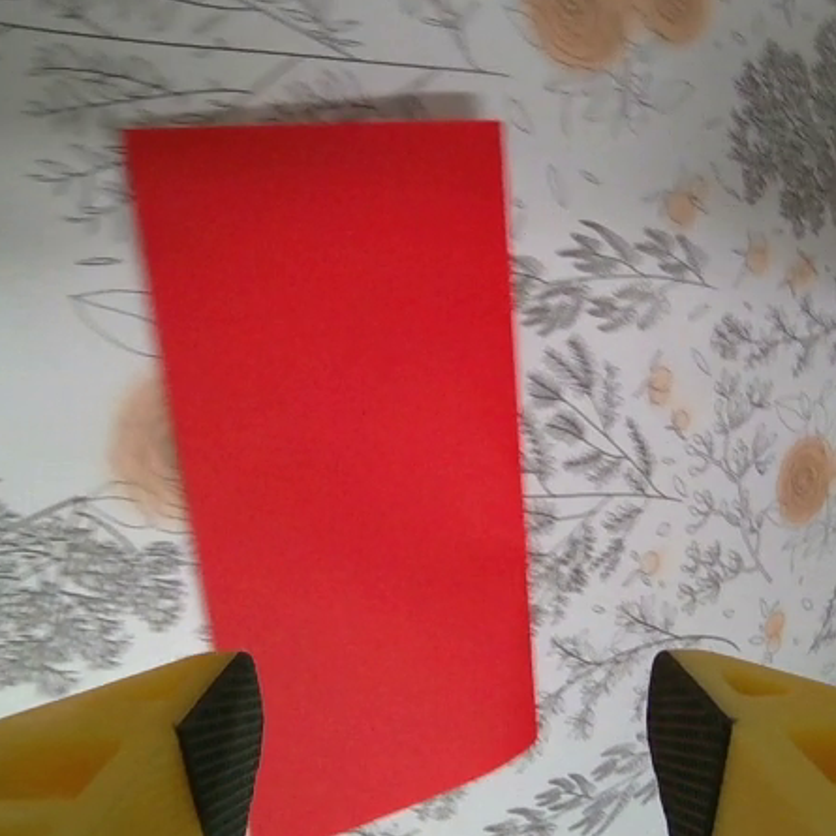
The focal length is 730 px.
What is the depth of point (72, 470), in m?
0.167
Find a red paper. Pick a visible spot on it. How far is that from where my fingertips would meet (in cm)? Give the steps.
Where the fingertips would meet: pixel (454, 684), depth ≈ 9.4 cm
Red paper: pixel (327, 263), depth ≈ 19.1 cm
Ahead = object depth - fingertip depth = 19.1 - 9.4 = 9.7 cm
Right of the fingertips ≈ -3.1 cm
Down from the fingertips ≈ -7.4 cm
Distance = sqrt(ahead^2 + right^2 + down^2) = sqrt(9.7^2 + (-3.1)^2 + (-7.4)^2) = 12.6 cm
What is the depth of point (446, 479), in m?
0.220
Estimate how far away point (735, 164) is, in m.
0.267
